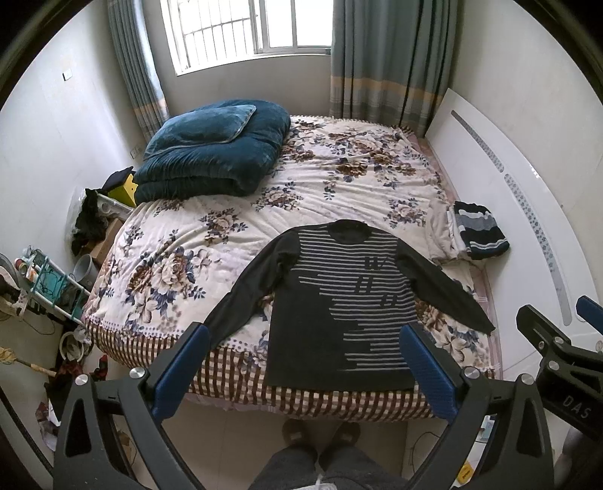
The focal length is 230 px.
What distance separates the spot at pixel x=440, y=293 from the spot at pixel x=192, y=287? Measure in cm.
91.8

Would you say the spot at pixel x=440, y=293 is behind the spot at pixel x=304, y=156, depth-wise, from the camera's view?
no

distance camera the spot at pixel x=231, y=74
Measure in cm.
139.8

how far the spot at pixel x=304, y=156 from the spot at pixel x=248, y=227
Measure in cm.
53.9

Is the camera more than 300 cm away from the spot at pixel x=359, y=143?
no

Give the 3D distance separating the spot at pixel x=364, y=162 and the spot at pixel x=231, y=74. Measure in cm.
136.0

